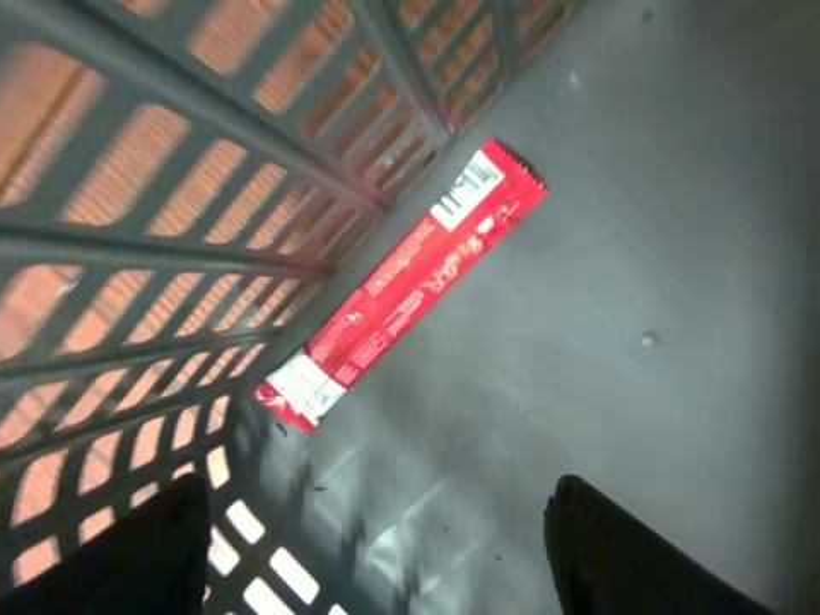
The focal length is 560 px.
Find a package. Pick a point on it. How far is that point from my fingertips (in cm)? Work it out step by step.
Where the fingertips would meet: at (367, 504), depth ≈ 9.5 cm
Package: at (496, 193), depth ≈ 24.0 cm
Ahead = object depth − fingertip depth = 24.0 − 9.5 = 14.5 cm
Right of the fingertips ≈ 5.4 cm
Down from the fingertips ≈ -8.3 cm
Distance = √(ahead² + right² + down²) = √(14.5² + 5.4² + (-8.3)²) = 17.6 cm
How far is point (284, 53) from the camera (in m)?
0.115
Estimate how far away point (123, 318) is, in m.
0.147
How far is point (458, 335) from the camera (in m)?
0.248
